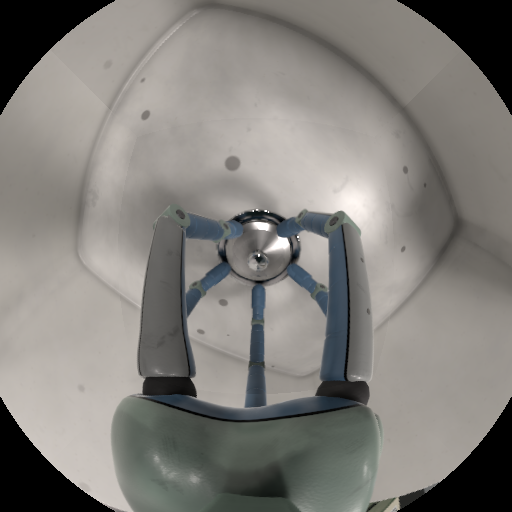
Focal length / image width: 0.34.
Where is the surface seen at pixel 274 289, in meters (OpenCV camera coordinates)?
(0.022, 0.040, 0.208)

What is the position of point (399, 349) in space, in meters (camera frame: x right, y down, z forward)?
(0.223, 0.145, 0.181)

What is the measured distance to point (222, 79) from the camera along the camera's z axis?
106mm

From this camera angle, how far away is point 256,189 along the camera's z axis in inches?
6.23

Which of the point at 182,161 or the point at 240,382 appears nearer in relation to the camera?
the point at 182,161

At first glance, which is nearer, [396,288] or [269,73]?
[269,73]

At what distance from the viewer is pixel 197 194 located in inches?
6.33

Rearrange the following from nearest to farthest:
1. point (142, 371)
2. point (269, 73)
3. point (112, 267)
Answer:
point (142, 371) < point (269, 73) < point (112, 267)

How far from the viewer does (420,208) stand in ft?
0.501

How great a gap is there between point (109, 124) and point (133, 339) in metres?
0.288

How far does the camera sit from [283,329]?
0.790 ft

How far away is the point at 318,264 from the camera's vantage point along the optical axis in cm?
19.2

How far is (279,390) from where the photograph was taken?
0.851 feet

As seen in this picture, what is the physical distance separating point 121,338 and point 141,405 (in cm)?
24.4

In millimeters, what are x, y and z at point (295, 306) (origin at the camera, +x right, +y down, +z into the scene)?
(52, 66, 220)

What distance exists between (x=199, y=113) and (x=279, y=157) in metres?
0.091

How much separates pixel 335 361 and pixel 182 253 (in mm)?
61

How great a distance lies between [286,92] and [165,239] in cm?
16.9

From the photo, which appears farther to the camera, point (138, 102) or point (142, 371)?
point (138, 102)

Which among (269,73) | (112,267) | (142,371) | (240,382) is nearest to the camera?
(142,371)

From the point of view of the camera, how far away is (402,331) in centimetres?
19.3

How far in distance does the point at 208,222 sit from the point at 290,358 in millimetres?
288

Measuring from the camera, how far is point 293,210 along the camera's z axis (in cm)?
16.6
